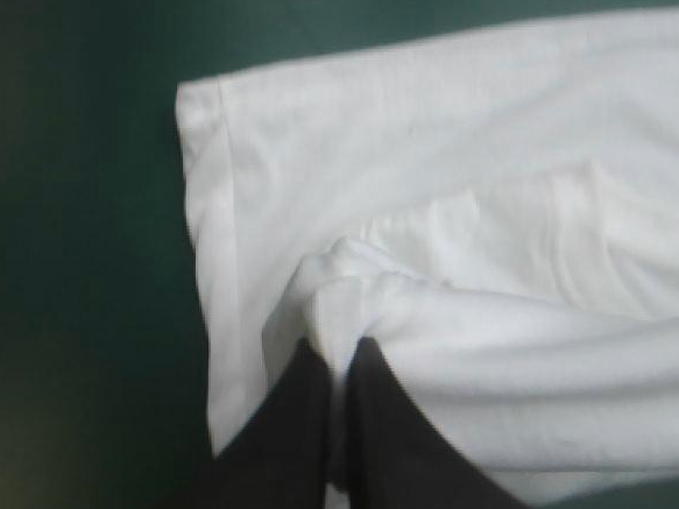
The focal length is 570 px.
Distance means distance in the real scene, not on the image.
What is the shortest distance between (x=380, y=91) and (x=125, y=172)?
11.0 cm

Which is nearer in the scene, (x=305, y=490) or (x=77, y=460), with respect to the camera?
(x=305, y=490)

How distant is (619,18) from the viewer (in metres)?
0.261

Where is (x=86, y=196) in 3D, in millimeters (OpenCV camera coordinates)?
(-100, -23, 228)

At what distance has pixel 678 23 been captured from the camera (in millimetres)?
261

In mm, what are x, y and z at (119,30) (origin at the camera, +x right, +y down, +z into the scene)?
(-93, -95, 242)

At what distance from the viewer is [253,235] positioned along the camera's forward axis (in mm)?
221

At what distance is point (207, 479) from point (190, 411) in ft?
0.510

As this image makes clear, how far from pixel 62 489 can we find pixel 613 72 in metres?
0.272

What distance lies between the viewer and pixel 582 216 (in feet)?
0.746

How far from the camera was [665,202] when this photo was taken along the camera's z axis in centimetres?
23.5

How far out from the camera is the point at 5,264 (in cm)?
22.0

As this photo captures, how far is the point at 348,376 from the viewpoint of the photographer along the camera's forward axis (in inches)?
3.98

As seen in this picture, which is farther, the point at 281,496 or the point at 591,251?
the point at 591,251

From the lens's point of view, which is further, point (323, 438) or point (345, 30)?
point (345, 30)

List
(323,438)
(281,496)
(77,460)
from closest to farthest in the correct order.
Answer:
1. (281,496)
2. (323,438)
3. (77,460)

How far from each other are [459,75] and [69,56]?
6.45 inches

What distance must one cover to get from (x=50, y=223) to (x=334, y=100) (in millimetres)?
122

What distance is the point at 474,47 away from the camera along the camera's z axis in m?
0.251

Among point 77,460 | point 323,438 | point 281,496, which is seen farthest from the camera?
point 77,460

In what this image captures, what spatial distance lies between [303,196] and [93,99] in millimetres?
97

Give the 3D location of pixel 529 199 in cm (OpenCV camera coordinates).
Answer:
(7.5, -2.2, 22.8)

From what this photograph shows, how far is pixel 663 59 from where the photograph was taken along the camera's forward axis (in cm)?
25.4
